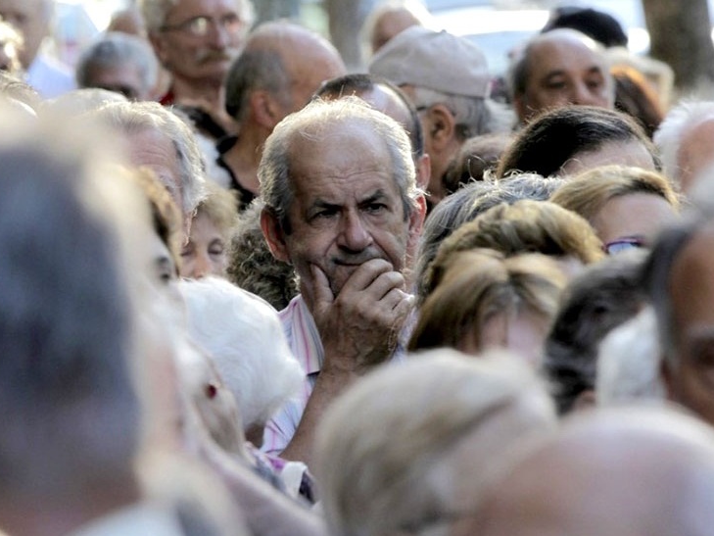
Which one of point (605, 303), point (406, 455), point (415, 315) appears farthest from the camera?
point (415, 315)

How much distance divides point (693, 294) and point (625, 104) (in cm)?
1262

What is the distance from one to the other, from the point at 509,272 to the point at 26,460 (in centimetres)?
344

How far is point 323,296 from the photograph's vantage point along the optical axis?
10.8 m

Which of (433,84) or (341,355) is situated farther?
(433,84)

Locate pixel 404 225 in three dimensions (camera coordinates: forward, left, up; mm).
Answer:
(11306, -141, 126)

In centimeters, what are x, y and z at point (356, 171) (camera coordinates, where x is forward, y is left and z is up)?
(1126, 0, 29)

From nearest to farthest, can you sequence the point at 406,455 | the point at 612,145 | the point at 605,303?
the point at 406,455
the point at 605,303
the point at 612,145

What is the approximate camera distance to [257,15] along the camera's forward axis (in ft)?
109

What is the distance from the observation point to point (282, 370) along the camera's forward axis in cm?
782

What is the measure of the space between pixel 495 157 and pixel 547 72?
3.82 meters

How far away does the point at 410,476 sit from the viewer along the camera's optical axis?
5.12 meters

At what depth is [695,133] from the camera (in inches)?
548

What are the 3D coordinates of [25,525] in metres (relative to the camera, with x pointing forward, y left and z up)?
(4.06, 0.36, -0.28)

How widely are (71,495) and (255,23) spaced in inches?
1140

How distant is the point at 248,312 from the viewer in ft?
25.4

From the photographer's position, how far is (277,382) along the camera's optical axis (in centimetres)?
782

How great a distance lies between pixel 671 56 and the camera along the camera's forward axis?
96.1 feet

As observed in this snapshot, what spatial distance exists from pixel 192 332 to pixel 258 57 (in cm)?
1010

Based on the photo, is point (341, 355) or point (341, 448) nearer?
point (341, 448)

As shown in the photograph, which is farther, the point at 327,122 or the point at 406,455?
the point at 327,122

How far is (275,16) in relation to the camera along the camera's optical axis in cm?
3340

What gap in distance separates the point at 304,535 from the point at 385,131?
535cm
